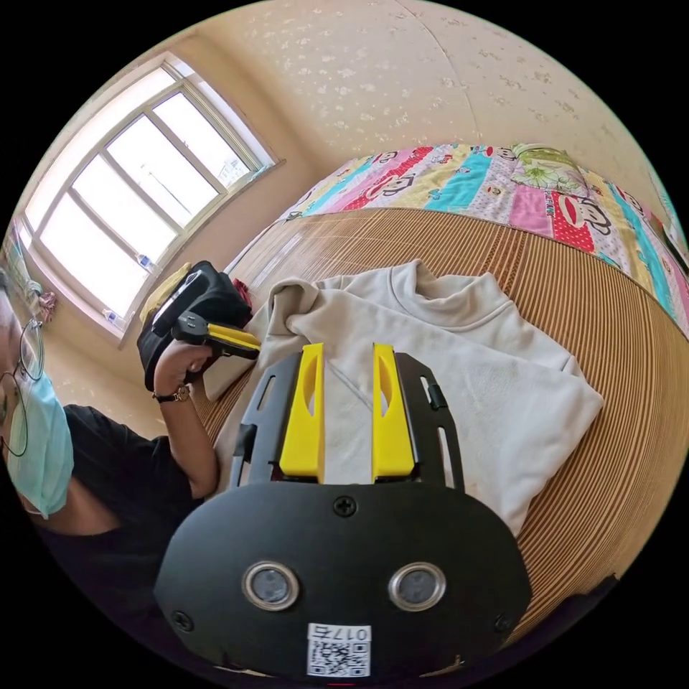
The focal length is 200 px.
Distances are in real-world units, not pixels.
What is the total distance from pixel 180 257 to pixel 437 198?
2027mm

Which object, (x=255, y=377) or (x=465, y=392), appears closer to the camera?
(x=465, y=392)

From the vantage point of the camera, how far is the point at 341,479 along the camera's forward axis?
30.0 centimetres

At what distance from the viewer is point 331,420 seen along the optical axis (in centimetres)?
35.8

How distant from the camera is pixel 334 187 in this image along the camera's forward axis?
1.097 m

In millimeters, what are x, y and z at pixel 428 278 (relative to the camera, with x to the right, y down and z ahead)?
(185, -164, 405)

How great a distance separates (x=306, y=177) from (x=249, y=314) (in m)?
2.005

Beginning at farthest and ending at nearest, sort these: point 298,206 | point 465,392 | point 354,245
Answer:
point 298,206 > point 354,245 > point 465,392

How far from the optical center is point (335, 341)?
0.420 meters

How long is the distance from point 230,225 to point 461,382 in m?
2.163

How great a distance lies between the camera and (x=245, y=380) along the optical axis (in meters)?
0.522

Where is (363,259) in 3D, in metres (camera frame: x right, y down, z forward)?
(0.052, -0.266, 0.540)

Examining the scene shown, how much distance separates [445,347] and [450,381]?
6.1 cm

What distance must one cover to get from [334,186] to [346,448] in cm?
152.4

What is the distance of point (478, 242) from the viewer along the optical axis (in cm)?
39.4

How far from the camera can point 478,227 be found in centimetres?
41.4

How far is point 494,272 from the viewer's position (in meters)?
0.342

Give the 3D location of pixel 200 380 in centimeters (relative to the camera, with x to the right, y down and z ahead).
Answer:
(-56.7, 11.2, 66.1)

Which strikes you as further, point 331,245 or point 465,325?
point 331,245

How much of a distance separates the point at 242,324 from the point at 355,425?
0.548 metres

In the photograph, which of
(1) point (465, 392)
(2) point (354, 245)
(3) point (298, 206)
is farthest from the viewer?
(3) point (298, 206)

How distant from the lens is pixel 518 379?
24.3cm

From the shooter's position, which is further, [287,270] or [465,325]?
[287,270]
